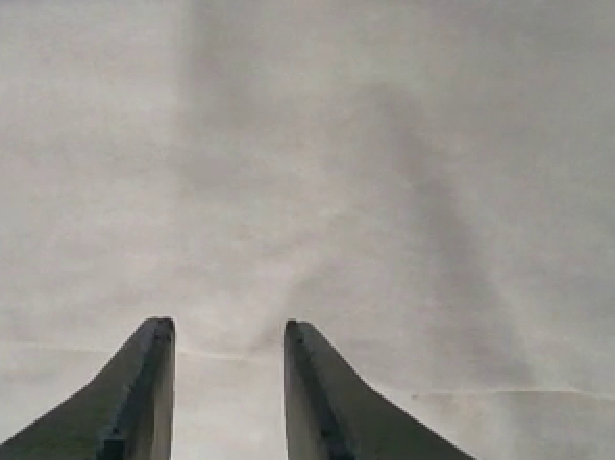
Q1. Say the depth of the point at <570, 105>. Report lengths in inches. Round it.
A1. It's roughly 7 inches from the lens.

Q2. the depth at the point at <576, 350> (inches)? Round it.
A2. Its depth is about 8 inches.

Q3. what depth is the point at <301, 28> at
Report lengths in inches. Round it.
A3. It's roughly 7 inches from the lens.

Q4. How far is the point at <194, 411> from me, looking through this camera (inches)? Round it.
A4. Looks like 9 inches.

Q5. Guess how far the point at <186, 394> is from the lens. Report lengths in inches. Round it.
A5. The depth is 9 inches.

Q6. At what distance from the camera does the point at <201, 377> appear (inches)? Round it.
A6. It's about 9 inches away.

